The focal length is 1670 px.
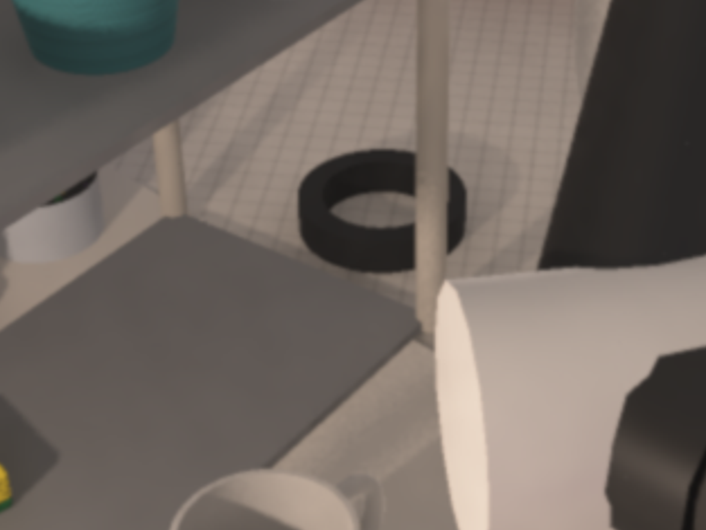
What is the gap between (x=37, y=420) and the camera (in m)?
0.91

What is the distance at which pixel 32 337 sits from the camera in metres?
0.97

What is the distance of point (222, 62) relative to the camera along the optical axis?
0.75 m

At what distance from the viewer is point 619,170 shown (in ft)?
2.10

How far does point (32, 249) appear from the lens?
1.04 meters

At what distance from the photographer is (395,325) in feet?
3.19

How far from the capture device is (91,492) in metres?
0.87
